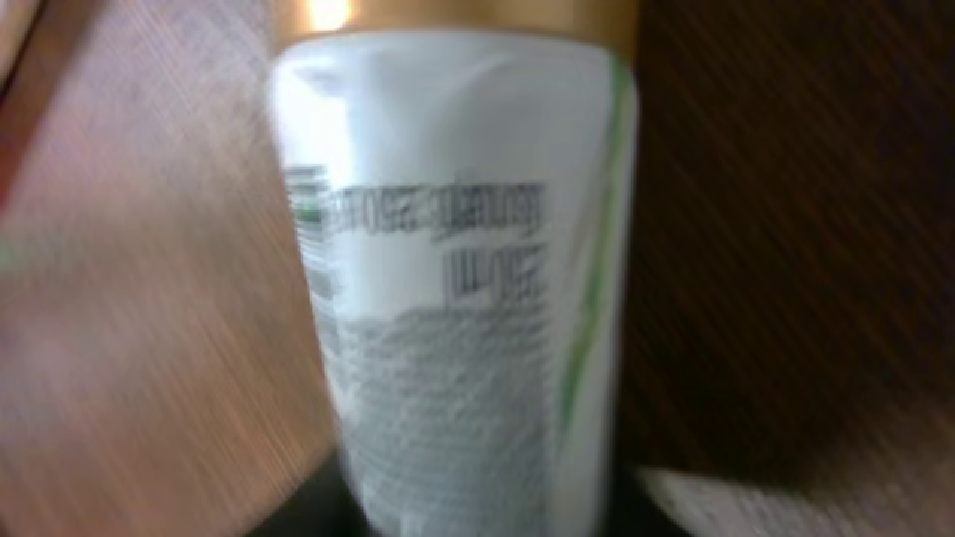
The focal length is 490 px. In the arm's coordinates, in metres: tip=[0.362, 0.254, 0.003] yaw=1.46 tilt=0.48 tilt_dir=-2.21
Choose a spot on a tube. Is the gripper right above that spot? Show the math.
Tube: at (452, 103)
Going straight down, the gripper lands at: (497, 413)
Error right in the picture ≈ 0.009 m (as if seen from straight overhead; perspective puts the point's pixel left of the landing spot)
Error up in the picture ≈ 0.059 m
Picture right, in the arm's axes = (cos(yaw), sin(yaw)) = (cos(1.46), sin(1.46)) = (0.111, 0.994)
Picture up, in the arm's axes = (-sin(yaw), cos(yaw)) = (-0.994, 0.111)
Move = error right * picture right + error up * picture up = 0.009 * (0.111, 0.994) + 0.059 * (-0.994, 0.111) = (-0.058, 0.015) m
Goal = tip + move = (0.362, 0.254) + (-0.058, 0.015) = (0.304, 0.269) m
Distance to move = sqrt((-0.058)^2 + 0.015^2) = 0.060 m
Lined up (within 0.02 m)? 0.060 >= 0.02, so no
